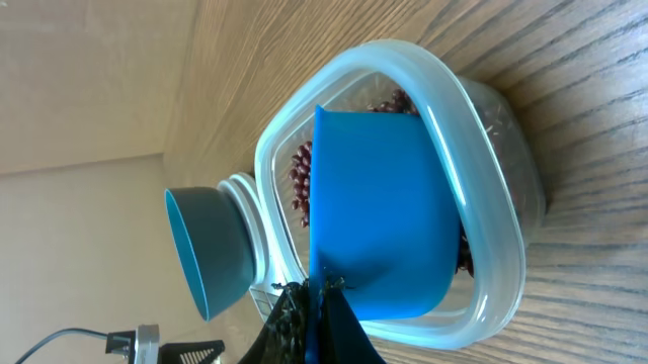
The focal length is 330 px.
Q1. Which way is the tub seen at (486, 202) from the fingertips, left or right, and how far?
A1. About 5 centimeters right.

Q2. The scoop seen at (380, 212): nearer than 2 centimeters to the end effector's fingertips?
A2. Nope

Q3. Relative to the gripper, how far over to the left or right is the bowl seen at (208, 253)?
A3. That's 12 centimeters left.

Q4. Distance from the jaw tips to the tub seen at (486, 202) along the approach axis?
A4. Roughly 1 centimeter.

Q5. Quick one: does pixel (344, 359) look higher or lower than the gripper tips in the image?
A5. In the image, pixel (344, 359) appears lower than the gripper tips.

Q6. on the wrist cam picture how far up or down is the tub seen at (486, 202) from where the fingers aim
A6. I'd say 3 centimeters up.

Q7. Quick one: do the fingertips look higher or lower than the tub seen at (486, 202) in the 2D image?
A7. The fingertips are lower in the 2D image.

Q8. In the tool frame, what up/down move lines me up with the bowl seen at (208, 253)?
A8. Shift 14 centimeters down.

